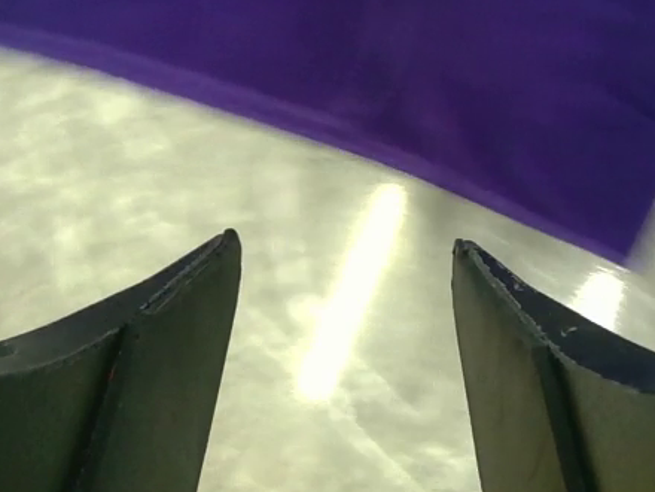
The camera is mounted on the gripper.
Question: remaining end effector advance to the purple cloth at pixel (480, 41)? Answer in cm. Just the number.
Answer: 17.2

Question: Say whether the purple cloth is left of the gripper. Write 1 for yes and 0 for no.
Answer: 0

